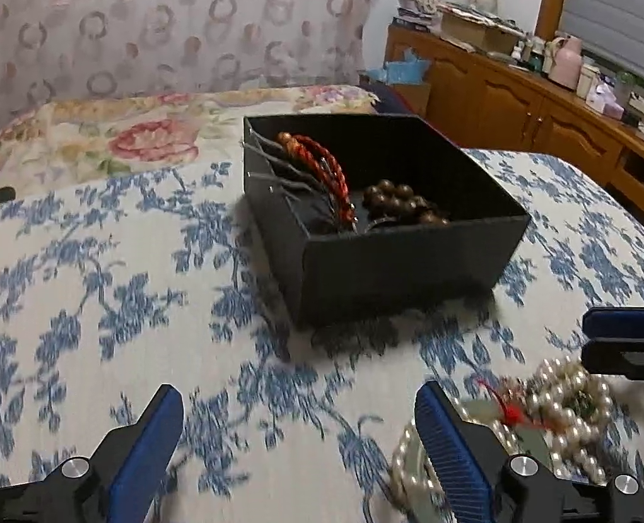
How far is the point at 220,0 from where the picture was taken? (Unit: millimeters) About 1567 millimeters from the camera.
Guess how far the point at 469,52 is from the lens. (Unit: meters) The point at 469,52 sits about 1.502 meters away.
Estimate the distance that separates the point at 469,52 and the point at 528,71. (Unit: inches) That's roughly 11.4 inches.
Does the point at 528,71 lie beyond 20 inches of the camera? Yes
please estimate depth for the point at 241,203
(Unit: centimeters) Somewhere near 25.6 centimeters.
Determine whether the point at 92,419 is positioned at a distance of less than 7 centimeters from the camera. No
